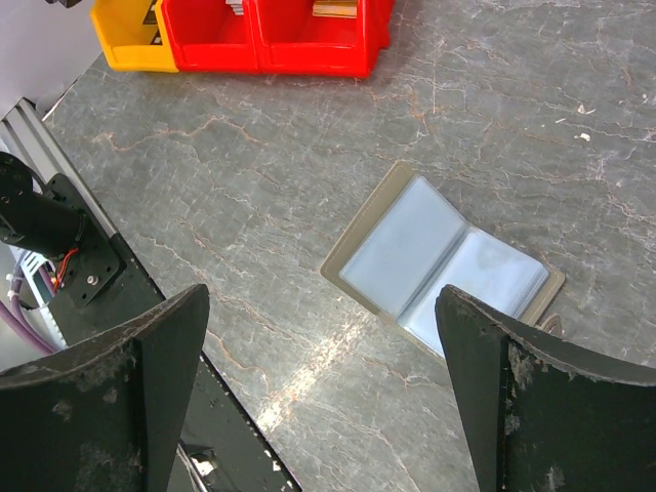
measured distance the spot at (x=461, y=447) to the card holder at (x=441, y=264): 129 mm
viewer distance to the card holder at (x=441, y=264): 307 mm
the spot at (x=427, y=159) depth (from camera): 352 mm
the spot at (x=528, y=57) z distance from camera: 348 mm
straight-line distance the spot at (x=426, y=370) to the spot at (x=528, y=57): 282 mm
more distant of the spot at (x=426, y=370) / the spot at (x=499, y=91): the spot at (x=499, y=91)
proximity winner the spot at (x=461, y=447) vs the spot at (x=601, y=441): the spot at (x=601, y=441)
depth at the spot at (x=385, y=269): 295 mm
